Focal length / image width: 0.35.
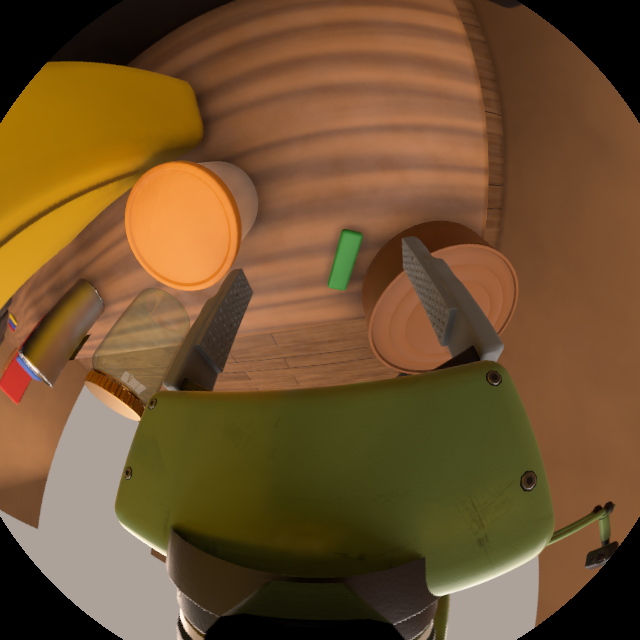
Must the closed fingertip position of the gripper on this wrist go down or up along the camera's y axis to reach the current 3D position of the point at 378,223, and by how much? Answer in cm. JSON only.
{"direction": "up", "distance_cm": 6.0}

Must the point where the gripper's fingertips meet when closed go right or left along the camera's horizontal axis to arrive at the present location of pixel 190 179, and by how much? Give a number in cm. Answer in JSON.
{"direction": "left", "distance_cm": 8.4}

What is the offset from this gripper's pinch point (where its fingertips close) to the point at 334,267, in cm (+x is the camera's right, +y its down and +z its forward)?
(1.4, -1.9, 8.7)

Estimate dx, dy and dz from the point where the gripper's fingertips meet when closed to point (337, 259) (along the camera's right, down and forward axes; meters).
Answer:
(0.017, -0.026, 0.081)

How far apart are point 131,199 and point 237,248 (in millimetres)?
97

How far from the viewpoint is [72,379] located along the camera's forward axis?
1920mm

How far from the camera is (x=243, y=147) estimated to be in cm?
15.4

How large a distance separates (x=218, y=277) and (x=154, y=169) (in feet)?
0.32

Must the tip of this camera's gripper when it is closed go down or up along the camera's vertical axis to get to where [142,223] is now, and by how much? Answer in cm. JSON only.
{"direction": "up", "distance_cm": 3.9}

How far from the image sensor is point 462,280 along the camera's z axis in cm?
17.8

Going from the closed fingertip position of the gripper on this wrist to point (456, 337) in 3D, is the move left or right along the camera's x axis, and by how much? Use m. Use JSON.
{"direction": "right", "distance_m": 0.053}

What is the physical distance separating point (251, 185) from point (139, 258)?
0.384ft

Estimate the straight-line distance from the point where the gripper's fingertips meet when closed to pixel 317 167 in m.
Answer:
0.10

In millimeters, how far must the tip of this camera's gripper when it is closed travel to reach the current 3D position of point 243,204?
80

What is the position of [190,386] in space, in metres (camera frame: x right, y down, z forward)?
(-0.052, 0.027, 0.078)

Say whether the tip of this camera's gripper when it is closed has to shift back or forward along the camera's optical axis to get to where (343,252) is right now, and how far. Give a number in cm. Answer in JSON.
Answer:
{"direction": "forward", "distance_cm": 7.5}

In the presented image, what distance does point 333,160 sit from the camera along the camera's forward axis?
16.5 centimetres

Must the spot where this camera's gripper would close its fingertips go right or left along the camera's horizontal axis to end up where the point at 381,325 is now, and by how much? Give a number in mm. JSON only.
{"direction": "right", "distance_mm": 60}

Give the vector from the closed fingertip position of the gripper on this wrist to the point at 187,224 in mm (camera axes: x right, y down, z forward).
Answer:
(-93, -32, -13)

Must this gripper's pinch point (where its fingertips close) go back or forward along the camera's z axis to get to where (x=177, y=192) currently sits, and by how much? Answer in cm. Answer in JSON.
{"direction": "back", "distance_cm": 2.9}
